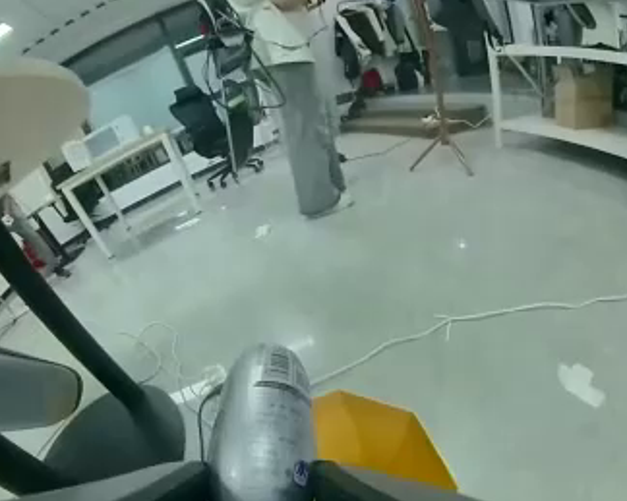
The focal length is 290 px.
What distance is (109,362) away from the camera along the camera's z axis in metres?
0.645

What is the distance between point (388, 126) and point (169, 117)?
3.208 metres

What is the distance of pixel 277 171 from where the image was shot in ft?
9.524

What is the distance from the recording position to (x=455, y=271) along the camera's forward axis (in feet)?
2.989

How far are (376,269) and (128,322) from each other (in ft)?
3.617

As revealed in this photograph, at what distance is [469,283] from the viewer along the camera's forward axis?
0.848m

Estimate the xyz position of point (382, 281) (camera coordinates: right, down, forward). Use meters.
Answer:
(0.224, 0.096, 0.956)

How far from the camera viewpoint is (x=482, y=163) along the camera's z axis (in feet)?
5.717

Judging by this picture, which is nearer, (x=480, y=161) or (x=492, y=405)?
(x=492, y=405)

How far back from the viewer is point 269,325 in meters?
0.892

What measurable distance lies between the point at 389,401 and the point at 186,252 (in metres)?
1.506

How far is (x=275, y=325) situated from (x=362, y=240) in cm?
54.0

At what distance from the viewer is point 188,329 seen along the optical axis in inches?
38.71

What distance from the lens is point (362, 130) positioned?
11.497 feet

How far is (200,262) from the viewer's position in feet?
4.907

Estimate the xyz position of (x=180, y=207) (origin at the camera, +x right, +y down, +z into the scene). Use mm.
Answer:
(-1343, -482, 2889)

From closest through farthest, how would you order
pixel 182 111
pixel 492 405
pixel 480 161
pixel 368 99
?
pixel 492 405 → pixel 480 161 → pixel 182 111 → pixel 368 99

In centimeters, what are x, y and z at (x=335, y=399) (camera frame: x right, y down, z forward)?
(3.0, 17.2, 31.4)

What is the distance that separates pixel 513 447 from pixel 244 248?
4.383 ft

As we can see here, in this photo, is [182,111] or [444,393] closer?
[444,393]

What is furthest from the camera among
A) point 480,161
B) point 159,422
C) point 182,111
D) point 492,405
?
point 182,111

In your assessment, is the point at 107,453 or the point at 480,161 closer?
the point at 107,453

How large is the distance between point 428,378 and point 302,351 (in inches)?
13.08
